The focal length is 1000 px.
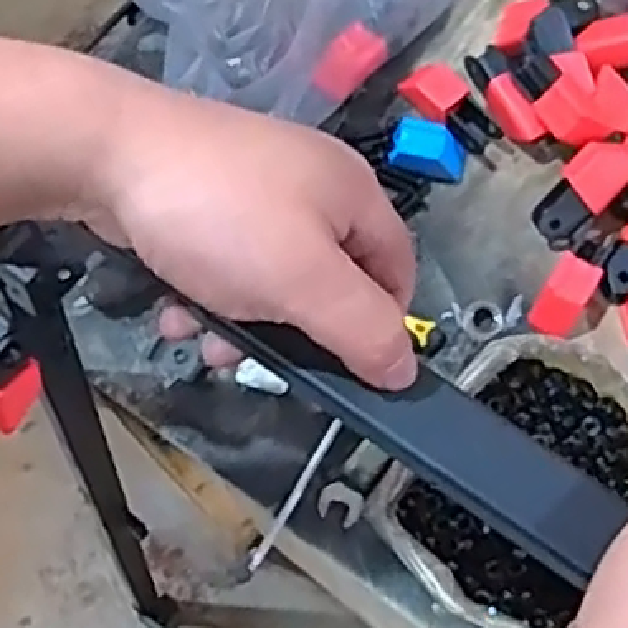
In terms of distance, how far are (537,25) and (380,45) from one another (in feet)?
0.382

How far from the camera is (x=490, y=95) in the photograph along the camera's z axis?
2.340 ft

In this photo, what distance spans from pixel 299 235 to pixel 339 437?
36.8cm

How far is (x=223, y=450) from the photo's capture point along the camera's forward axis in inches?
26.00

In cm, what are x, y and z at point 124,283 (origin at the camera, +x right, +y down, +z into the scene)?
(-12.6, -2.1, 67.6)

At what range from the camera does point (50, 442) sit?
1441 millimetres

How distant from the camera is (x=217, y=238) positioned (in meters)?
0.296

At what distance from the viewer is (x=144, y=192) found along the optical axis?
0.297 m

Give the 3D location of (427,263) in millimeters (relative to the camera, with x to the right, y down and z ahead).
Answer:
(80, -36, 699)

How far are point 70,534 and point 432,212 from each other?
89.0 centimetres

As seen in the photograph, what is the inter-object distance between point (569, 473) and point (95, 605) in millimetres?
1162

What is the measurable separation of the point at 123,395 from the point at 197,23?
248 millimetres

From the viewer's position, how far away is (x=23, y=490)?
1411mm

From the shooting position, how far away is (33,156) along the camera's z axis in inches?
11.54

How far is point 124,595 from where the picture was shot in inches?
53.83

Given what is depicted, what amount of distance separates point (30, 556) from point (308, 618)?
385mm

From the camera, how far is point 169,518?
4.642 ft

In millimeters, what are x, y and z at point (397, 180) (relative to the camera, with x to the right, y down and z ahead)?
(61, -97, 719)
